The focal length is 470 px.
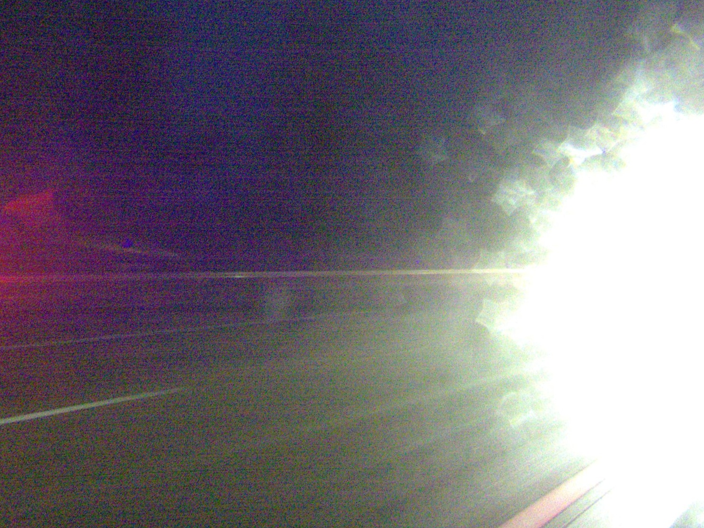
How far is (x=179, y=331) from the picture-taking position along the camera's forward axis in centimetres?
864

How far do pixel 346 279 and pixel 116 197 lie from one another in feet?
83.2

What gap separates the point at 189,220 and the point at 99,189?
20869 mm

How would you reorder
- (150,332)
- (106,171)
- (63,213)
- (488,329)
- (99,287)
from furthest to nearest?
(106,171), (63,213), (99,287), (488,329), (150,332)

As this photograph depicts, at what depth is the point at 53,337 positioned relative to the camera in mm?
7628

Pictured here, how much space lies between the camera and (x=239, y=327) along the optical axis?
9.28 m

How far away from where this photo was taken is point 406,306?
1332 cm

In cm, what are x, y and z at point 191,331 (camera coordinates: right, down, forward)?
(-295, 120, 865)

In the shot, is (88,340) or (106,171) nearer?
(88,340)

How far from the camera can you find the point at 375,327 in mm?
9376

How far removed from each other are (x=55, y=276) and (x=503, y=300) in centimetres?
2023

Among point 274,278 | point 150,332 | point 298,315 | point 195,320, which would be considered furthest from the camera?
point 274,278

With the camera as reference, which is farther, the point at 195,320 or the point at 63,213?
the point at 63,213

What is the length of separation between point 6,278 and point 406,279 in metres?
23.8

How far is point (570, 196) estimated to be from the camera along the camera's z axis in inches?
2753

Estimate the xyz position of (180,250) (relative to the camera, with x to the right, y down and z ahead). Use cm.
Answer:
(-1572, -116, 4266)

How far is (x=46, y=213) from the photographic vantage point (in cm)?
3302

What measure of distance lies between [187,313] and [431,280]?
21.9 meters

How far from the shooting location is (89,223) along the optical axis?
33274mm

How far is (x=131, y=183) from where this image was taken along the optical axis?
51229 mm

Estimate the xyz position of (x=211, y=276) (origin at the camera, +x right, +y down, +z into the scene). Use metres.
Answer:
(-7.91, 0.68, 26.45)

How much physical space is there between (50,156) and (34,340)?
3206 centimetres

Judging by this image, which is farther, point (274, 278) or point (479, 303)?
point (274, 278)
